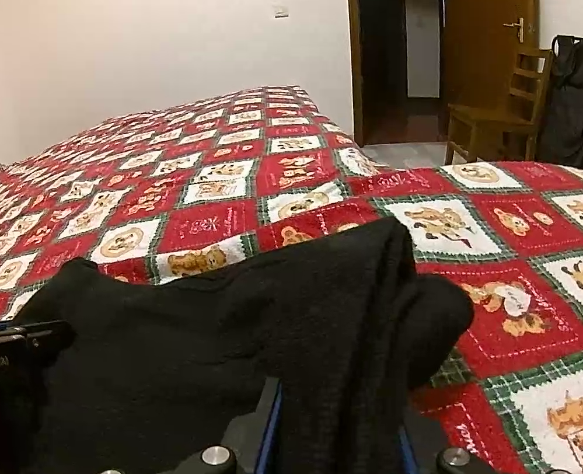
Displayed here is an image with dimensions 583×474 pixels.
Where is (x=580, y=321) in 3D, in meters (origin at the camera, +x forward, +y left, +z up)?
(0.163, -0.177, -0.045)

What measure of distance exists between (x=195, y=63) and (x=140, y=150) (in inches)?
67.51

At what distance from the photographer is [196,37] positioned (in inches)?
80.39

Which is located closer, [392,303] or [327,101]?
[392,303]

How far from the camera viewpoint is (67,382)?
0.160 metres

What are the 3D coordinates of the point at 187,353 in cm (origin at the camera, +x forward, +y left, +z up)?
(16.5, 5.3, -5.6)

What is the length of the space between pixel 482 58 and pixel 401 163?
94.2 cm

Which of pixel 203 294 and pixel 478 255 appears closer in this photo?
pixel 203 294

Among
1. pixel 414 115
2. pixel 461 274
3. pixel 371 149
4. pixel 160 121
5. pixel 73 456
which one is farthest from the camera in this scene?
pixel 414 115

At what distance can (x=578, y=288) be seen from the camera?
19.0 centimetres

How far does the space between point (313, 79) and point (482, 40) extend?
117.4 cm

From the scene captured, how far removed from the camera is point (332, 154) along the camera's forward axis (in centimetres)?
50.0

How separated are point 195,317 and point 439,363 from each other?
0.416 feet

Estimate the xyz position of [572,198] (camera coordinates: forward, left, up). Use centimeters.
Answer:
(30.3, -30.2, 5.6)

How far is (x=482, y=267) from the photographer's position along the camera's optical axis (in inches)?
8.71

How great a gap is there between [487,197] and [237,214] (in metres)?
0.246

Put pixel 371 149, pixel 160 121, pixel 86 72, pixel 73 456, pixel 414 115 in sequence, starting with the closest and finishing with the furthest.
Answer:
pixel 73 456
pixel 160 121
pixel 86 72
pixel 371 149
pixel 414 115

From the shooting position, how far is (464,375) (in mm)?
143

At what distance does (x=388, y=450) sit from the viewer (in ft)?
0.297

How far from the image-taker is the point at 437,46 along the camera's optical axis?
3659 millimetres

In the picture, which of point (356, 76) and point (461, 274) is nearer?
point (461, 274)

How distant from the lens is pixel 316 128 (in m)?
0.644

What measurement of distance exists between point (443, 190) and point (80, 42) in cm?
257.1
